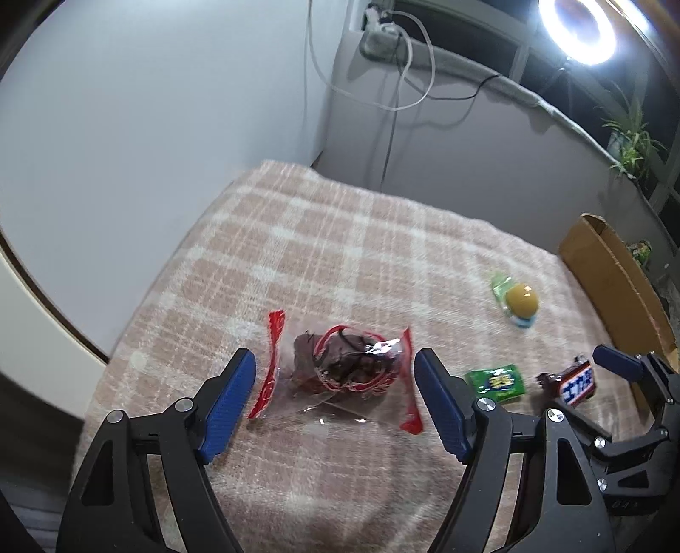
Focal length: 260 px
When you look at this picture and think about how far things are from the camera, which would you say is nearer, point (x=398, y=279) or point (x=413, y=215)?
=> Point (x=398, y=279)
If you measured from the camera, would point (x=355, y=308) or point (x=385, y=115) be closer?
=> Point (x=355, y=308)
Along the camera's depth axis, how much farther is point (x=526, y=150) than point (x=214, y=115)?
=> Approx. 0.295 metres
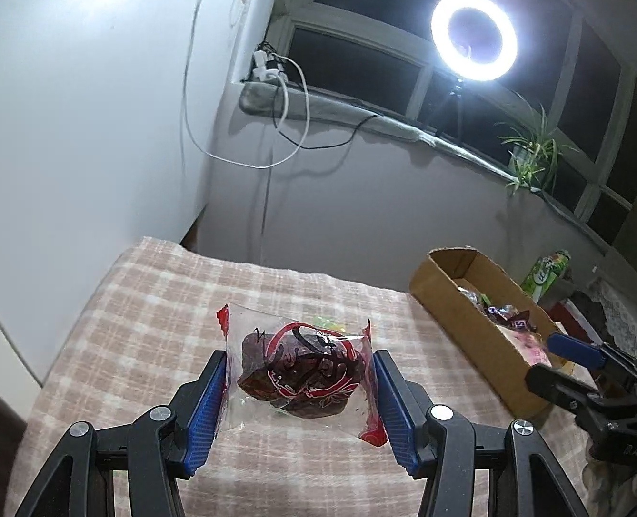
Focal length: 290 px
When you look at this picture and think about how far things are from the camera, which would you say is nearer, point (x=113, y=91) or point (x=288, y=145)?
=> Point (x=113, y=91)
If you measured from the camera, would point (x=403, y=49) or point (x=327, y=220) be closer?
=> Point (x=327, y=220)
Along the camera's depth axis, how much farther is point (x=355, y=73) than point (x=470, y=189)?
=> Approx. 0.485 metres
